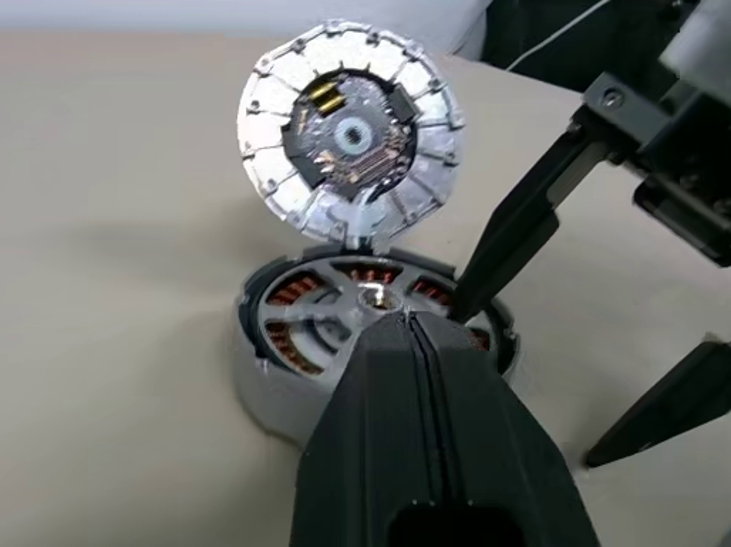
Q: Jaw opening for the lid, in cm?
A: 8.2 centimetres
